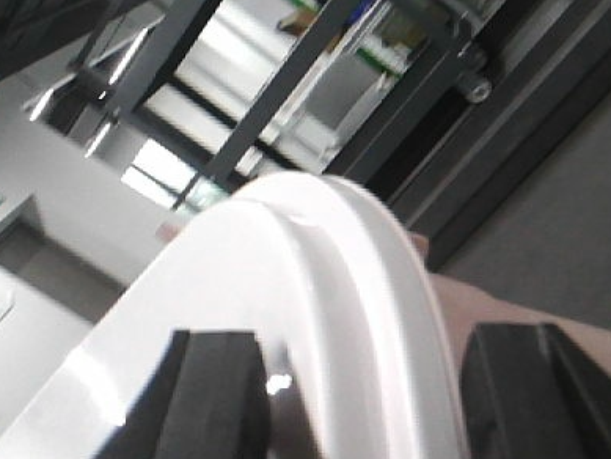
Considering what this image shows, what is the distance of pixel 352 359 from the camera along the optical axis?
0.114 meters

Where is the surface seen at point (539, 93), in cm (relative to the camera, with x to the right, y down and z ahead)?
(27.7, -16.1, 90.2)

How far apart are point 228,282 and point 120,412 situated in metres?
0.049

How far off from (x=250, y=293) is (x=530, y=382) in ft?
0.194

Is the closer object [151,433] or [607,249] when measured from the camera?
[151,433]

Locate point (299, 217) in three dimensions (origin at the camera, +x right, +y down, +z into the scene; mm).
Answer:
(-1, -2, 156)

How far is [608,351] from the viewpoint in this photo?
10.07 inches

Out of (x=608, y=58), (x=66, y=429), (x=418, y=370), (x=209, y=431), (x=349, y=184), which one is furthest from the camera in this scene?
(x=608, y=58)

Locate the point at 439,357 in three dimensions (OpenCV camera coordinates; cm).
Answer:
(2.0, 1.9, 11.6)

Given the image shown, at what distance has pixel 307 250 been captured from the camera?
13.5 cm

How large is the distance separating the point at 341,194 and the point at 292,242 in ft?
0.075

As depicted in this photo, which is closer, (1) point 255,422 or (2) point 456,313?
(1) point 255,422

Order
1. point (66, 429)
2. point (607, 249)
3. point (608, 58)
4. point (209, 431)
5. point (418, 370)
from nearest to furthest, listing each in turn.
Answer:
point (209, 431), point (418, 370), point (66, 429), point (607, 249), point (608, 58)

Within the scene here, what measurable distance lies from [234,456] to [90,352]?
0.142 meters

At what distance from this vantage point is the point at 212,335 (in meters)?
0.110

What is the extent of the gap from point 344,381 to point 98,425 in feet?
0.324

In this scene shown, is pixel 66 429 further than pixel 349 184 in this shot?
Yes

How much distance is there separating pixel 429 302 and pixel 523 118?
2.760ft

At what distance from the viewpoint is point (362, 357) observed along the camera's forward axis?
4.50 inches

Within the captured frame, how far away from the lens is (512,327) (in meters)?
0.108

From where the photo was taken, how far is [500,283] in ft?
2.989

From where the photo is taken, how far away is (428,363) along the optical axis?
115mm

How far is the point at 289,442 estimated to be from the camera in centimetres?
11.5
